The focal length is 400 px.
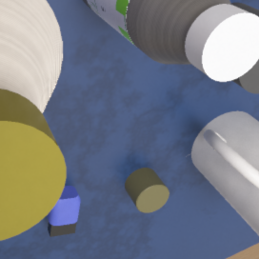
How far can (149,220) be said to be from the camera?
1.409ft

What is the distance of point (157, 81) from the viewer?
0.335m

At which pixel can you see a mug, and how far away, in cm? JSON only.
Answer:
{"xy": [230, 181], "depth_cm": 35.3}

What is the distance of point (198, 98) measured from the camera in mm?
364

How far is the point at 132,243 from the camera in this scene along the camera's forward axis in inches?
17.27

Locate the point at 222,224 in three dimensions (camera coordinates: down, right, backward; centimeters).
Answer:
(10.6, 10.2, -48.6)

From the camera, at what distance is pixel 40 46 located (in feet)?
0.349

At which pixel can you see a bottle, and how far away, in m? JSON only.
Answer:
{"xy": [169, 9], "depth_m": 0.181}

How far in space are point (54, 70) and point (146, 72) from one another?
21.1cm

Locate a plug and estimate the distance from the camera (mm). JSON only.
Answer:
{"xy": [64, 213], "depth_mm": 344}

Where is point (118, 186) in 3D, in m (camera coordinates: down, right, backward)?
(0.053, -0.011, -0.383)

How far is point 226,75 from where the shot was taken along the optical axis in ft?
0.587

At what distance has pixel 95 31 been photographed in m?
0.286

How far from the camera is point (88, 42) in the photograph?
28.7cm
